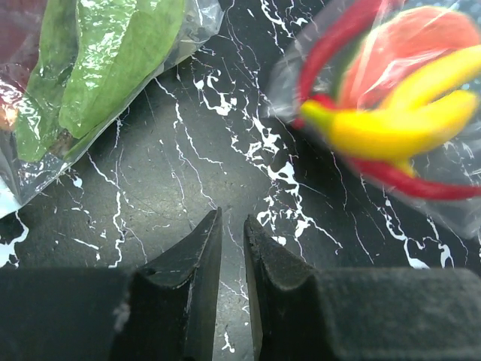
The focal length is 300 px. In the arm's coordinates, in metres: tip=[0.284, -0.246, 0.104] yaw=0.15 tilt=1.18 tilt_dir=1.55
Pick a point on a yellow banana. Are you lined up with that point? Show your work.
Yellow banana: at (441, 75)
Spot straight below the gripper: (190, 235)
Gap right in the picture ≈ 0.121 m
Gap up in the picture ≈ 0.089 m
Picture right, in the arm's axes = (cos(yaw), sin(yaw)) = (cos(0.15), sin(0.15)) = (0.989, 0.149)
Picture up, in the arm's axes = (-sin(yaw), cos(yaw)) = (-0.149, 0.989)
Move = gap right × picture right + gap up × picture up = 0.121 × (0.989, 0.149) + 0.089 × (-0.149, 0.989) = (0.106, 0.106) m
New position = tip + move = (0.284, -0.246) + (0.106, 0.106) = (0.390, -0.140) m
Length of the move = √(0.106² + 0.106²) = 0.150 m
Lined up (within 0.02 m)? 0.150 ≥ 0.02, so no
